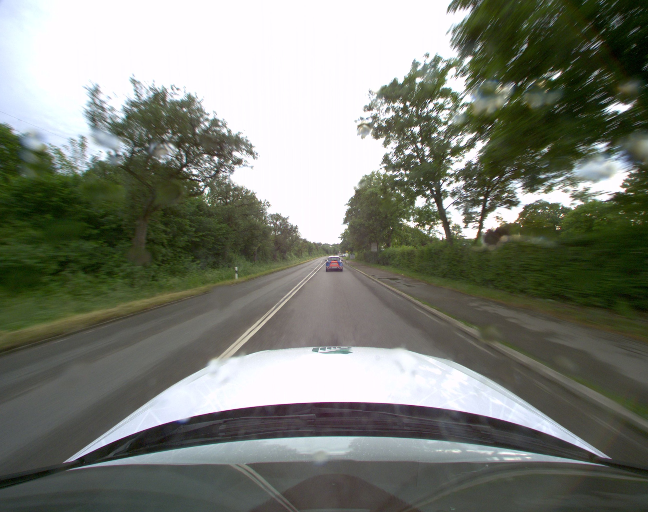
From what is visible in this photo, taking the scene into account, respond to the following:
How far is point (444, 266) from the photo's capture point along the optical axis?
44.6 ft

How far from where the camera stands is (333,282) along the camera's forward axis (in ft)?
43.0

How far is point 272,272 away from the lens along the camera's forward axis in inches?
936

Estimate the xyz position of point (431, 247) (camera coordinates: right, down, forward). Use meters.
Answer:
(6.54, -0.46, 15.33)

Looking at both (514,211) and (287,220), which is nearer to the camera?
(514,211)

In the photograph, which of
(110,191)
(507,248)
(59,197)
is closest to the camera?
(507,248)

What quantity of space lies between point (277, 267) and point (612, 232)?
2933 centimetres

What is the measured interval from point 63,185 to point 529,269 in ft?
64.1

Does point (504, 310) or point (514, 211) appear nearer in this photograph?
point (504, 310)

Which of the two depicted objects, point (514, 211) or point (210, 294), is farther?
point (514, 211)

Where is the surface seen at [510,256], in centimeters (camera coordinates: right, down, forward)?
(660, 7, 881)

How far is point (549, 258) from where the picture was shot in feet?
23.2

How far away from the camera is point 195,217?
60.5ft

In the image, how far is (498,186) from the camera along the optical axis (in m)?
14.5

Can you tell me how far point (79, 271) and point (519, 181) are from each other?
17320 millimetres

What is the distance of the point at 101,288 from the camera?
9.73 metres

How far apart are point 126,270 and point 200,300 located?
522 centimetres

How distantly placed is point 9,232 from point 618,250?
1934 cm

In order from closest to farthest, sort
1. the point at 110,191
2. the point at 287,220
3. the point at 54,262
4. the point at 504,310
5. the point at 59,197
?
the point at 504,310 < the point at 54,262 < the point at 59,197 < the point at 110,191 < the point at 287,220

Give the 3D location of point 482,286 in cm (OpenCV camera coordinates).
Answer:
(615, 125, 967)

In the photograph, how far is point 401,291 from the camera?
9341 millimetres

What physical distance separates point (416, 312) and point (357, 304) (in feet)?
5.91

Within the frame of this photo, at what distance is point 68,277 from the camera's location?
9.58 metres
